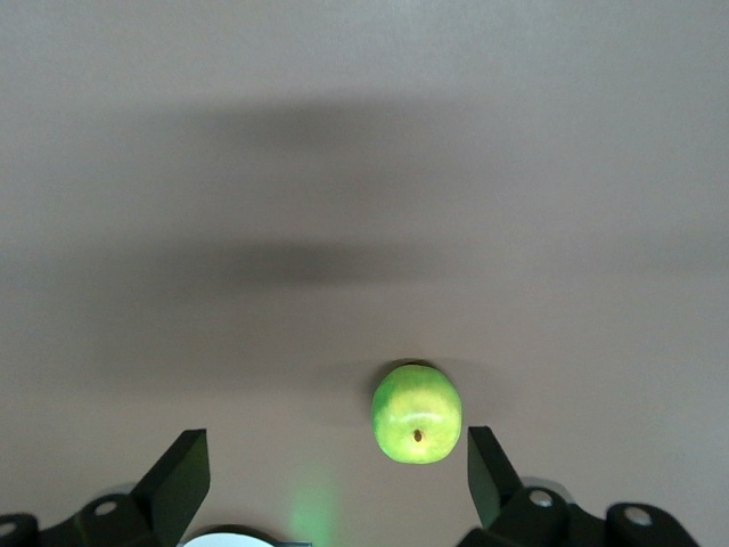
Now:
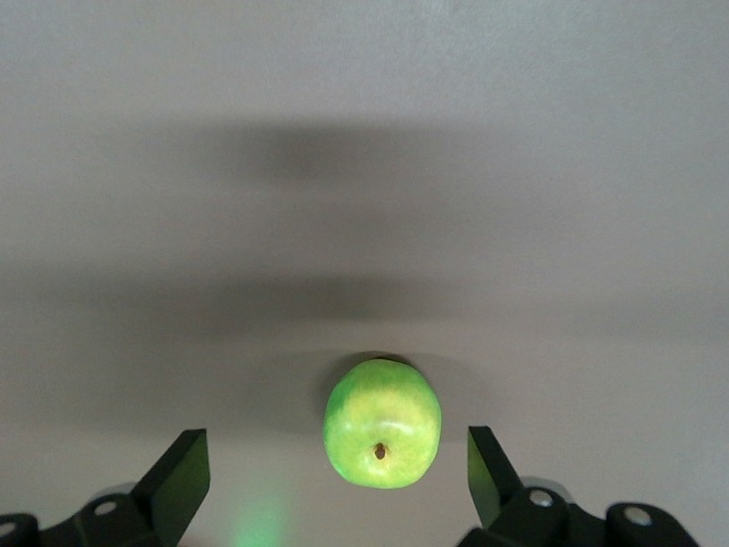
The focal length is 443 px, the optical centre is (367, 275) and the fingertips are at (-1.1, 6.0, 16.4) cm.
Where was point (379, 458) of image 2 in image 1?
[418, 441]
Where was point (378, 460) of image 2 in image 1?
[417, 443]
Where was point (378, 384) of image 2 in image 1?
[413, 385]
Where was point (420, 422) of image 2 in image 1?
[447, 411]
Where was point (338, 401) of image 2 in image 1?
[383, 400]
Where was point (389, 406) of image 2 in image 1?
[423, 401]
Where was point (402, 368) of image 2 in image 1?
[429, 371]
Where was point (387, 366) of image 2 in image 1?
[417, 370]
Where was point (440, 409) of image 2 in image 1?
[460, 401]
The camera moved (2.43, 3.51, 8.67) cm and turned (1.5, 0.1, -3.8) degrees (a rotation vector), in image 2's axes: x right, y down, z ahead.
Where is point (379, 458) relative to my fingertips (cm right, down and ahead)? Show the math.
Match in image 1: (418, 441)
Lens distortion: small
Corrected for the turn = (418, 441) rotated by (-1.5, -0.1, 3.8) degrees = (406, 457)
Shift in x = 406 − 379 = 27 px
Pixels from centre = 406 − 367 = 39 px
Depth = (focal length × move right − pixels from centre × move ahead) / shift = (443 × 2.43 − 39 × 8.67) / 27 = (1076.49 − 338.13) / 27 = 738.36 / 27 = 27.3 cm
Right of the camera = (x − centre x) × depth / focal length = (379 − 367) × 27.3 / 443 = 0.7 cm
Down from the camera = (y − centre y) × depth / focal length = (458 − 275) × 27.3 / 443 = 11.3 cm
From the fingertips = (right, down, depth) − fingertips = (0.7, 11.3, 27.3) − (-1.1, 6.0, 16.4) = (1.8, 5.3, 10.9) cm
Between the fingers? no
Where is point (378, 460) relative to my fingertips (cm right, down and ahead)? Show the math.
Match in image 1: (417, 443)
Lens distortion: small
Corrected for the turn = (417, 443) rotated by (-1.5, -0.1, 3.8) degrees = (405, 459)
Shift in x = 405 − 378 = 27 px
Pixels from centre = 405 − 367 = 38 px
Depth = (focal length × move right − pixels from centre × move ahead) / shift = (443 × 2.43 − 38 × 8.67) / 27 = (1076.49 − 329.46) / 27 = 747.03 / 27 = 27.7 cm
Right of the camera = (x − centre x) × depth / focal length = (378 − 367) × 27.7 / 443 = 0.7 cm
Down from the camera = (y − centre y) × depth / focal length = (460 − 275) × 27.7 / 443 = 11.6 cm
From the fingertips = (right, down, depth) − fingertips = (0.7, 11.6, 27.7) − (-1.1, 6.0, 16.4) = (1.8, 5.6, 11.3) cm
Between the fingers? no
